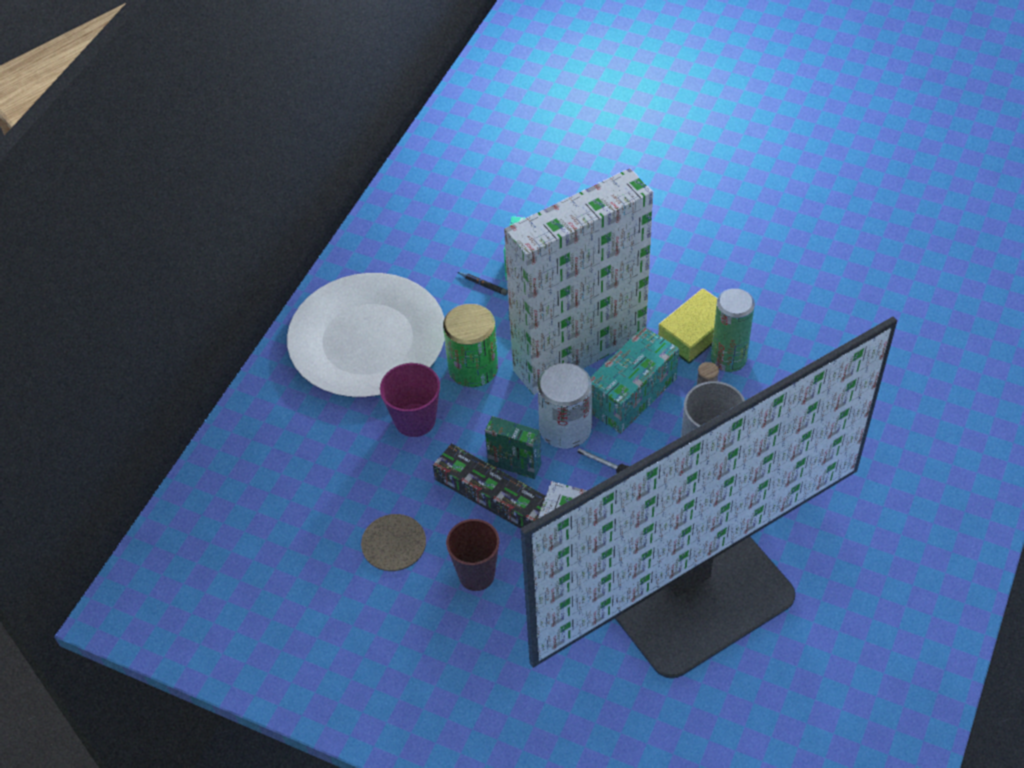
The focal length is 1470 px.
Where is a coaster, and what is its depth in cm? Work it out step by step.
Location: (393, 542)
Opposite edges: (361, 543), (425, 543)
Apparent size = 425 − 361 = 64 px
Actual size ≈ 8.7 cm
Depth = focal length × actual size ÷ apparent size = 1470 × 8.7 ÷ 64 = 199.8 cm
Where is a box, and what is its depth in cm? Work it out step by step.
Location: (488, 486)
Opposite edges: (478, 503), (498, 469)
Apparent size = √((498 − 478)² + (503 − 469)²) = 39 px
Actual size ≈ 5.5 cm
Depth = focal length × actual size ÷ apparent size = 1470 × 5.5 ÷ 39 = 207.3 cm
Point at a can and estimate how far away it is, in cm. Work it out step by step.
Location: (471, 345)
Opposite edges: (467, 304), (474, 386)
Apparent size = √((474 − 467)² + (386 − 304)²) = 82 px
Actual size ≈ 12.4 cm
Depth = focal length × actual size ÷ apparent size = 1470 × 12.4 ÷ 82 = 222.3 cm
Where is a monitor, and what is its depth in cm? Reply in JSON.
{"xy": [701, 519], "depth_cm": 176.8}
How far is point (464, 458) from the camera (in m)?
2.031
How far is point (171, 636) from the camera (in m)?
1.928
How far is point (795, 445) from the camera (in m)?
1.773
